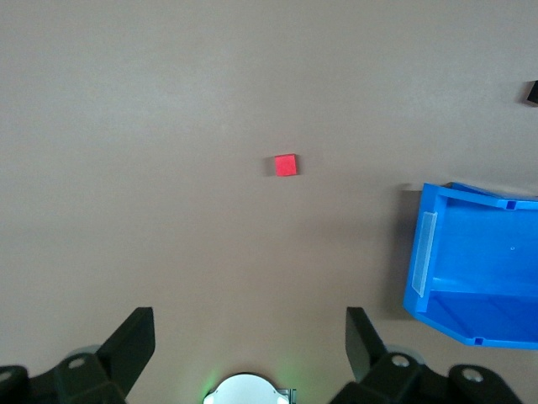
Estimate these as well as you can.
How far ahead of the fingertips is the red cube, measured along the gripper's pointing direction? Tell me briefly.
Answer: Approximately 0.430 metres.
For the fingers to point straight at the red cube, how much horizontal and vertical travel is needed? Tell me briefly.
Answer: Move 0.037 metres right and 0.103 metres up to align with the red cube.
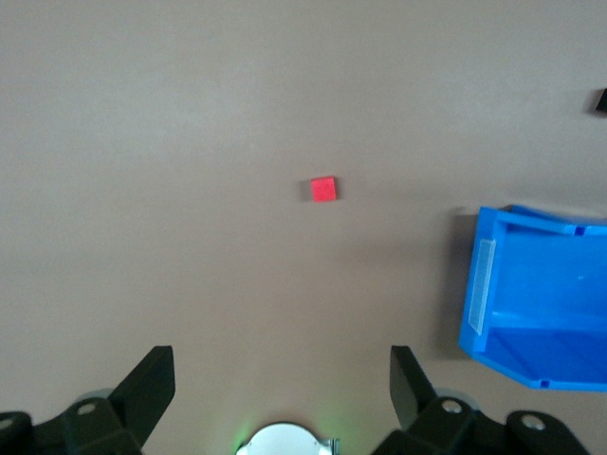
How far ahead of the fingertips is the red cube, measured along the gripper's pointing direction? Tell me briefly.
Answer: Approximately 0.427 metres.
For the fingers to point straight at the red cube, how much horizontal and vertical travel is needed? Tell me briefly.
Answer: Move 0.037 metres right and 0.098 metres up to align with the red cube.
